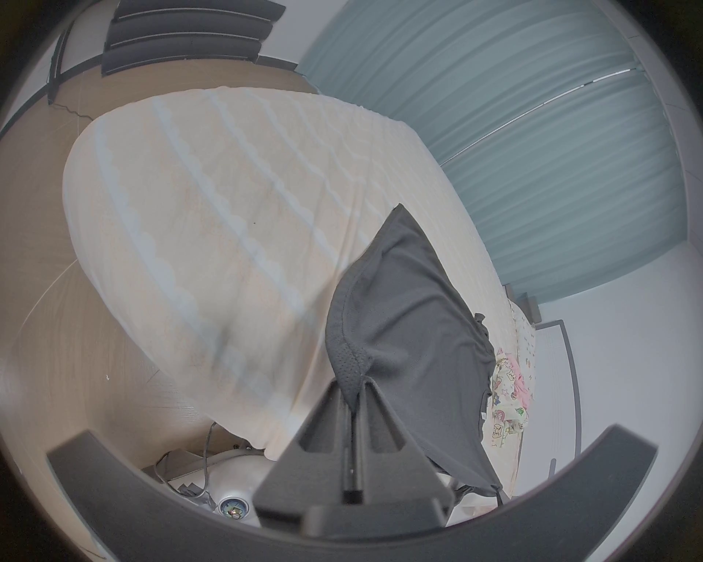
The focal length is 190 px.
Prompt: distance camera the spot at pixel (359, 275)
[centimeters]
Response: 23.0 centimeters

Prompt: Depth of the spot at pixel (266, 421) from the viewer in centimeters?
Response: 13.0 centimeters

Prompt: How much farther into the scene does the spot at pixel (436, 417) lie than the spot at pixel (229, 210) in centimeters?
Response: 9.7 centimeters

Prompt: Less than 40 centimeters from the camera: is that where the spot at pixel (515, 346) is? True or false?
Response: false

